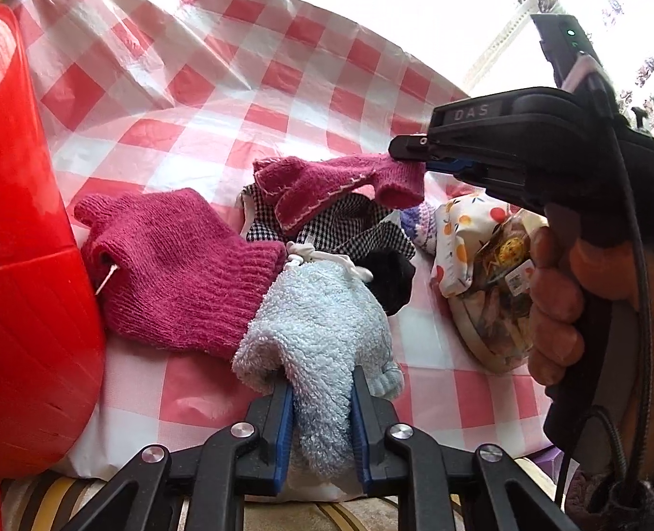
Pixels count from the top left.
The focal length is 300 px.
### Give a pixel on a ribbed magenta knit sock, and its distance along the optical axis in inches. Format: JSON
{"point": [179, 270], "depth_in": 6.2}

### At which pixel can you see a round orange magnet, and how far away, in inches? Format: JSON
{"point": null, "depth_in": null}

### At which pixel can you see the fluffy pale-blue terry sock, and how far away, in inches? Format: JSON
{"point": [325, 333], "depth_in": 4.5}

